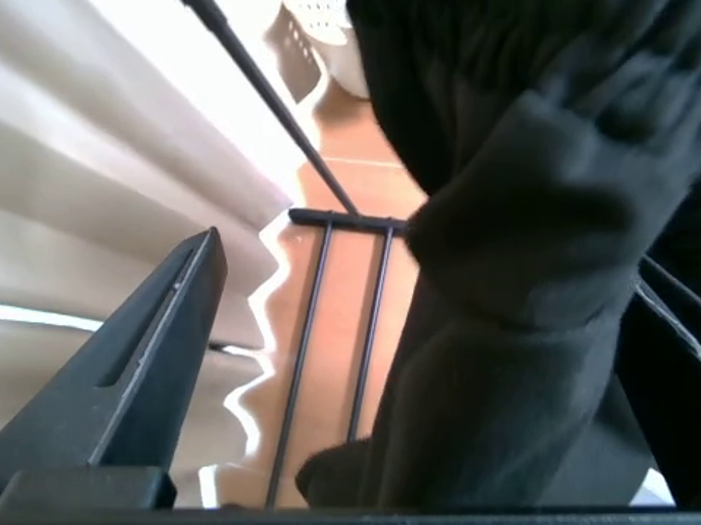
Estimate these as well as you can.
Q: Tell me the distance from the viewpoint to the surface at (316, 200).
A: About 130 cm
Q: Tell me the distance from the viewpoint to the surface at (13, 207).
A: About 61 cm
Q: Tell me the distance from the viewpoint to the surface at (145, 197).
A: About 75 cm
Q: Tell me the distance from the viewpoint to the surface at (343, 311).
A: About 119 cm
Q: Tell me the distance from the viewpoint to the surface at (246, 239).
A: About 113 cm
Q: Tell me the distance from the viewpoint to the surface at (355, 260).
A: About 122 cm
